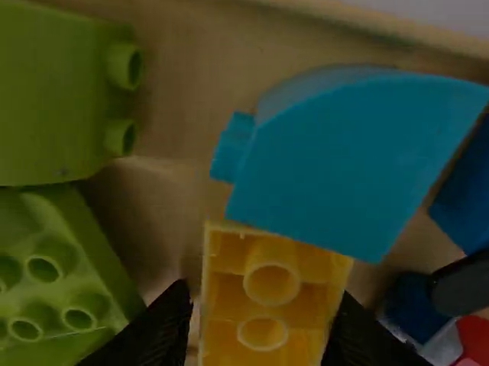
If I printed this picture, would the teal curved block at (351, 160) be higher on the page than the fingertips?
yes
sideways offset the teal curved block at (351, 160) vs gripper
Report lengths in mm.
right 15
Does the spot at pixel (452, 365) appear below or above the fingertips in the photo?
below
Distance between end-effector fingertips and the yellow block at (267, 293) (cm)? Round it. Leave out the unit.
3
